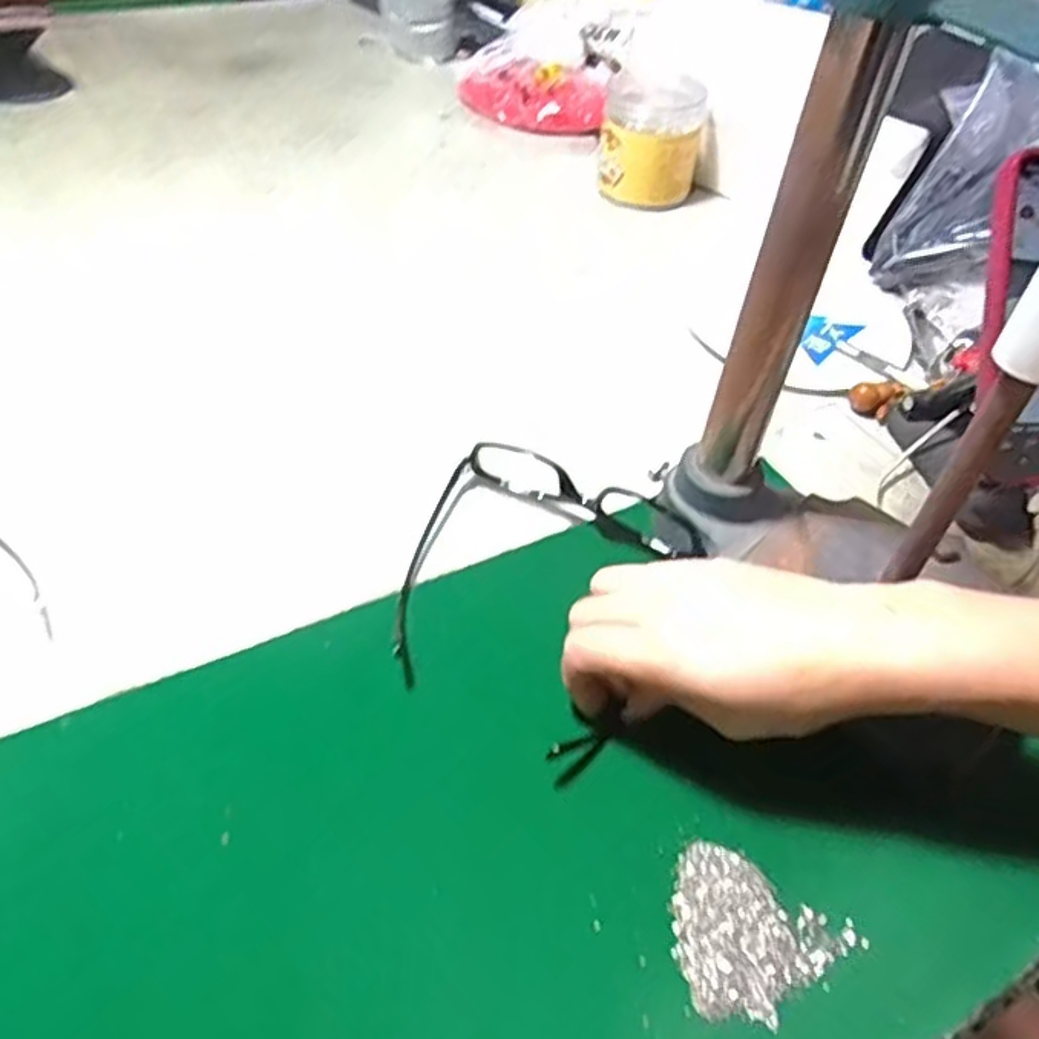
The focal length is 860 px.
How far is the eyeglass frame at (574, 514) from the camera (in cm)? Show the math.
Opposite edges: (670, 508), (552, 758)
Actual span ≈ 13.9 cm
Span in the image = √((670 − 552)² + (758 − 508)²) = 276 px
Depth = focal length × actual span / span in the image = 860 × 13.9 / 276 = 43.3 cm
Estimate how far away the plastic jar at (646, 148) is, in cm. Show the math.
Opposite edges: (650, 73), (650, 210)
Actual span ≈ 11.4 cm
Span in the image = 210 − 73 = 137 px
Depth = focal length × actual span / span in the image = 860 × 11.4 / 137 = 71.6 cm
